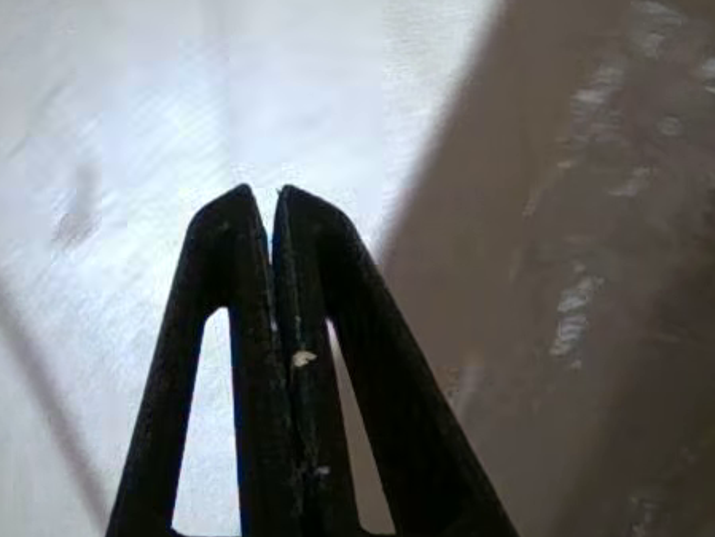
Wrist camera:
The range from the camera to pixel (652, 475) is 72.0 centimetres.
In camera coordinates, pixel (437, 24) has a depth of 64.2 centimetres.
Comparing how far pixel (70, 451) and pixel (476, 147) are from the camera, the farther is pixel (476, 147).
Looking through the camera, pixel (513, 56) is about 66.6 centimetres away.
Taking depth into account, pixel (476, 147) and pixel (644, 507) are 26.4 centimetres apart.
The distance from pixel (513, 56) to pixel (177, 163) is 22.8 centimetres.
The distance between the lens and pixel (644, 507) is 71.7 centimetres.
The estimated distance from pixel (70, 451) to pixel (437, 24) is 33.6 centimetres.
